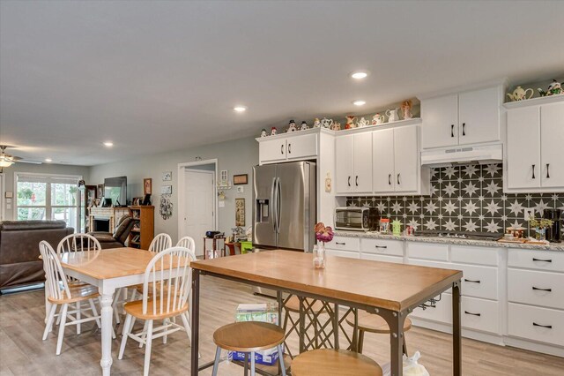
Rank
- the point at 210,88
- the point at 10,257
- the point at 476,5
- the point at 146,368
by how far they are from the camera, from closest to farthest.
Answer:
the point at 476,5
the point at 146,368
the point at 210,88
the point at 10,257

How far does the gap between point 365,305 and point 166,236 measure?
315 centimetres

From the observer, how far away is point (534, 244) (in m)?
2.97

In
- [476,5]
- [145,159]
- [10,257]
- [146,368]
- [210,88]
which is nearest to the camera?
[476,5]

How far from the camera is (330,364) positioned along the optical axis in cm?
147

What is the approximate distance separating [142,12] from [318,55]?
1.27 m

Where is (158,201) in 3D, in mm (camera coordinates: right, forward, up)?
(-2814, 8023, -310)

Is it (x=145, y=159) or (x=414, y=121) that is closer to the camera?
(x=414, y=121)

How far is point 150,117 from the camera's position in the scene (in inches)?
186

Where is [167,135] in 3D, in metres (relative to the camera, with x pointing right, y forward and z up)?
(-1.92, 5.95, 0.88)

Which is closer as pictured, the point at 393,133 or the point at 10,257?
the point at 393,133

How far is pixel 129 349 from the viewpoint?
119 inches

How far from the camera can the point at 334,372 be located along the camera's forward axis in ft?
4.61

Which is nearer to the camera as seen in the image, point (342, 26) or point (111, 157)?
point (342, 26)

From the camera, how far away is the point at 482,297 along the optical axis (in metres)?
3.19

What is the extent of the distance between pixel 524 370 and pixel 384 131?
2528 millimetres

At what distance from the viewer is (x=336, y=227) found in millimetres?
4367

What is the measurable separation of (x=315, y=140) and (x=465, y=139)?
1.66 metres

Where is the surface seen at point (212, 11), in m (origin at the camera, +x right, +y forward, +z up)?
(-0.41, 2.09, 1.04)

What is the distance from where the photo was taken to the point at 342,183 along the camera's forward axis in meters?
4.43

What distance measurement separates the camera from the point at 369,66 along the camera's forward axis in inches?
116

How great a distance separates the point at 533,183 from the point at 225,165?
15.4 feet

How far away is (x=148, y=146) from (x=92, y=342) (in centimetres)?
465
